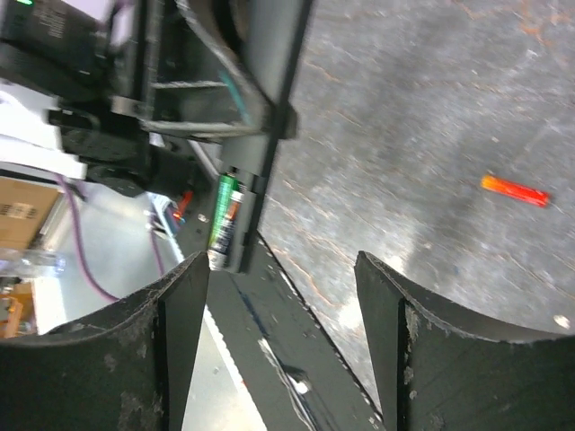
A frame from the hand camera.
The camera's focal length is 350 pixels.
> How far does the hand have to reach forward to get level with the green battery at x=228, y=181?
0.050 m
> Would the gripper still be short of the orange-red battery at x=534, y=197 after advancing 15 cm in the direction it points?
nope
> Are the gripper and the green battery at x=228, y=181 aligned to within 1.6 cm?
nope
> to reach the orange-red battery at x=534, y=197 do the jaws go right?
yep
